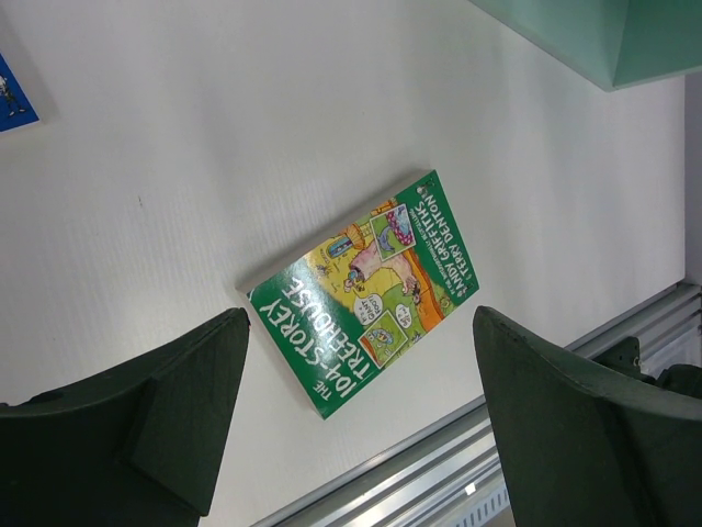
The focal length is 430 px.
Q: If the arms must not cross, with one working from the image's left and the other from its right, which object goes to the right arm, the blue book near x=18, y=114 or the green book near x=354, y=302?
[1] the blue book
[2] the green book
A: 2
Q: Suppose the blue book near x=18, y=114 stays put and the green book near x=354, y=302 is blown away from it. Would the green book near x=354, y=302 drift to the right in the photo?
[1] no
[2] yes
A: 2
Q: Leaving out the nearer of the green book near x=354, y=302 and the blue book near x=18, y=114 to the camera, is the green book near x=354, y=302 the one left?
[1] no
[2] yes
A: 2
